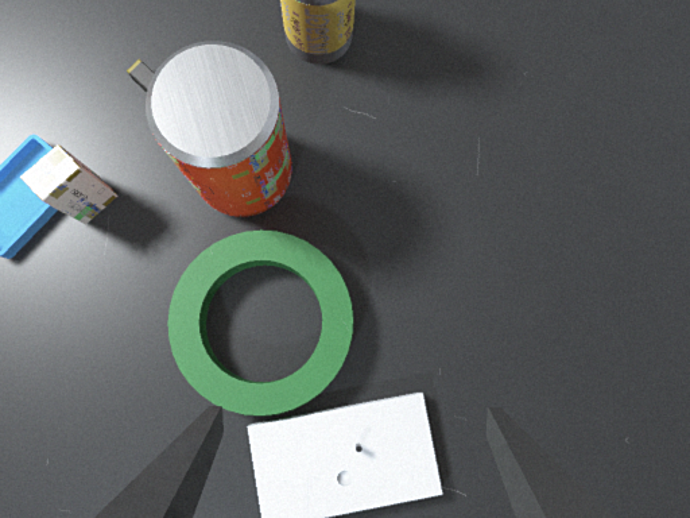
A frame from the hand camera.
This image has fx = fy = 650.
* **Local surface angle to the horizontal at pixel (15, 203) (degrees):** 0
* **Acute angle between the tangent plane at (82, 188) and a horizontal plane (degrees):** 90
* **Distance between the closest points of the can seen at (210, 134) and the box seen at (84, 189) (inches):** 2
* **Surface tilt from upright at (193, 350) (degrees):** 90
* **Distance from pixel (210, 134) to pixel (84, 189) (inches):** 5
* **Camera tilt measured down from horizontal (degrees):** 81
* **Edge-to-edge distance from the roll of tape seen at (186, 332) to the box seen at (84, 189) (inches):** 3
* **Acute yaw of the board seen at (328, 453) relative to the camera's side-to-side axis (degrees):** 10
